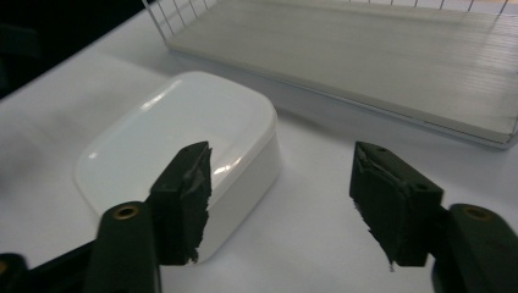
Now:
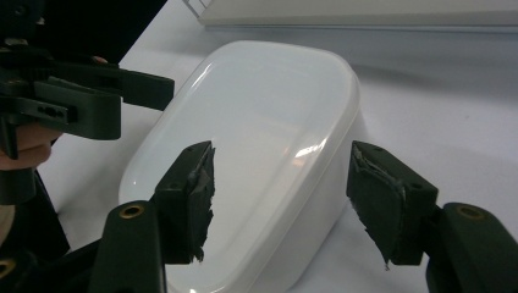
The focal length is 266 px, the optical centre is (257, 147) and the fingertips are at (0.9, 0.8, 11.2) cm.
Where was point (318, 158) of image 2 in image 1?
[235, 167]
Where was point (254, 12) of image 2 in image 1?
[214, 51]
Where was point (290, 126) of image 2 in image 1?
[223, 140]
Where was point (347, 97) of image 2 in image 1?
[267, 126]
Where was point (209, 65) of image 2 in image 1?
[172, 84]
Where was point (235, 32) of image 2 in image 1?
[195, 62]
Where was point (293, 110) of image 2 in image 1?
[228, 130]
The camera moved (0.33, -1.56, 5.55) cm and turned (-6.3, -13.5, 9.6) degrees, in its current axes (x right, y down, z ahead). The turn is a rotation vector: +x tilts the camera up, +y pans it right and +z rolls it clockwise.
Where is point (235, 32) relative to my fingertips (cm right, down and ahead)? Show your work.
Match in image 1: (195, 62)
Lens distortion: small
Corrected for the turn = (195, 62) rotated by (6.3, 13.5, -9.6) degrees = (242, 39)
Shift in x = 242 - 235 = 7 px, too small to triangulate
Depth by eye ≈ 29.4 cm
Right of the camera = (x - centre x) * depth / focal length = (235 - 257) * 29.4 / 266 = -2.4 cm
Down from the camera = (y - centre y) * depth / focal length = (32 - 147) * 29.4 / 266 = -12.7 cm
Offset = (right, down, depth) - fingertips = (-2.4, -12.7, 29.4) - (0.9, 0.8, 11.2) = (-3.3, -13.5, 18.2) cm
Between the fingers? no
